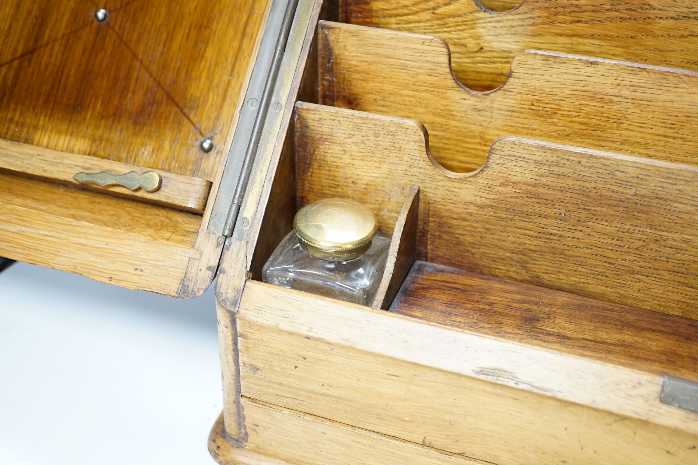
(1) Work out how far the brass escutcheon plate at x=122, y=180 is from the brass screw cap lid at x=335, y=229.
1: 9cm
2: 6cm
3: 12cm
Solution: 3
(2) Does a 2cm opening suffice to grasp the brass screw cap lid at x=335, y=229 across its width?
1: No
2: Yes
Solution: 1
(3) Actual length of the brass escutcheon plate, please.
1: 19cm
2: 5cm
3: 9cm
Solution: 2
